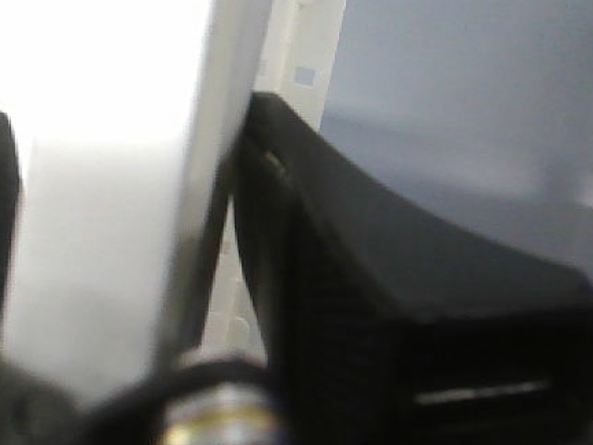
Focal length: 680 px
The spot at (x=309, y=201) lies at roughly 85 millimeters from the camera.
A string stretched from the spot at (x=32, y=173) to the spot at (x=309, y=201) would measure 40 millimeters.
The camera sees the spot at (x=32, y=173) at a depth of 94 millimeters.
